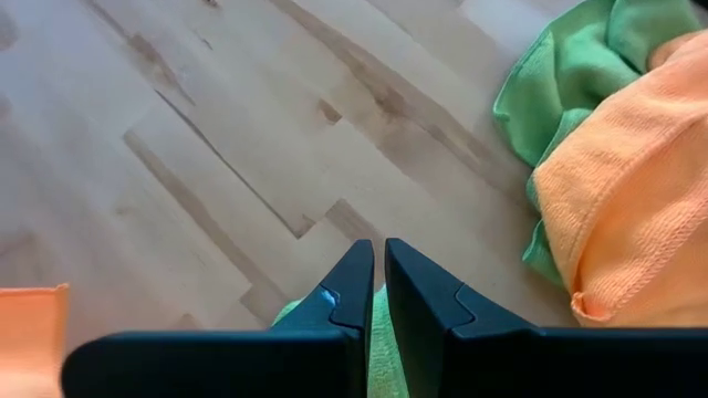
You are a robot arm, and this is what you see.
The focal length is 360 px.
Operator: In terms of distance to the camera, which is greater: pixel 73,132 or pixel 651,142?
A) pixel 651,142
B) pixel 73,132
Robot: B
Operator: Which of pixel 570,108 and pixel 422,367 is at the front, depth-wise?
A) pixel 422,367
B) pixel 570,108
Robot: A
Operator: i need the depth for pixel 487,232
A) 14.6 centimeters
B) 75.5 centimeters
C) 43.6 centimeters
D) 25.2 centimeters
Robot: D
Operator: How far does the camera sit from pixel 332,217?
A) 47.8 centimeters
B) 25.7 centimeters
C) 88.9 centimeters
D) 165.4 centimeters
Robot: B
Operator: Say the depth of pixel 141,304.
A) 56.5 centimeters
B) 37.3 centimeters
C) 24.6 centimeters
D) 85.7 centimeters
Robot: C
